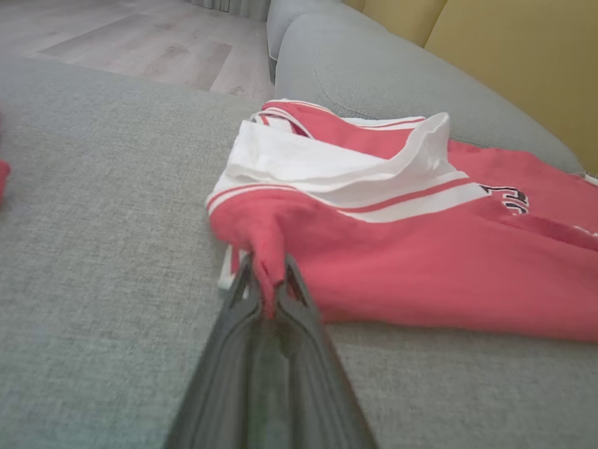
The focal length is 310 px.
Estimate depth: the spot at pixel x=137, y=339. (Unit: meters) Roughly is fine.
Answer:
0.09 meters
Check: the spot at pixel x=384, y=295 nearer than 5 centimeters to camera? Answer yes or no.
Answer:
No
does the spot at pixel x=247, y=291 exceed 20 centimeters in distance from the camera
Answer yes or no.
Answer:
No
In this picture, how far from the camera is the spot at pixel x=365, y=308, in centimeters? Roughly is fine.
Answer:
11 centimeters
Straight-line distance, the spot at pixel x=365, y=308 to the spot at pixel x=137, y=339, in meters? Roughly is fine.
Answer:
0.08 meters
